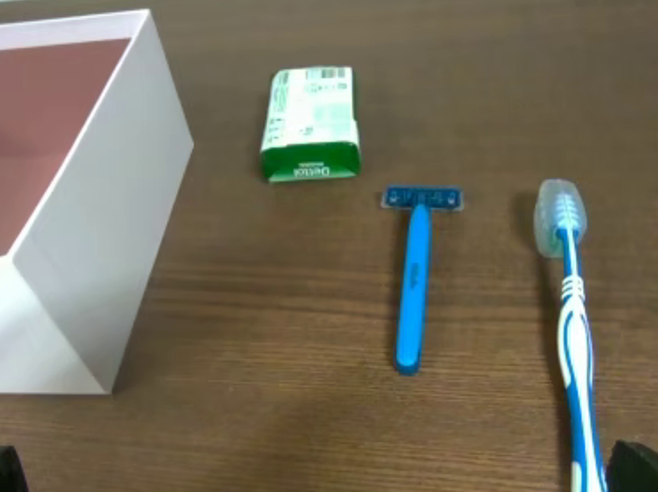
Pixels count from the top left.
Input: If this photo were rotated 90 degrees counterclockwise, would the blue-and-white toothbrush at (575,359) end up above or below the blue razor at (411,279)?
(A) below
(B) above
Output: B
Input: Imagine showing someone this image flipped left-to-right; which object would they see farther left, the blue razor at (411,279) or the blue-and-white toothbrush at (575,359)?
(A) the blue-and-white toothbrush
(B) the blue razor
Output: A
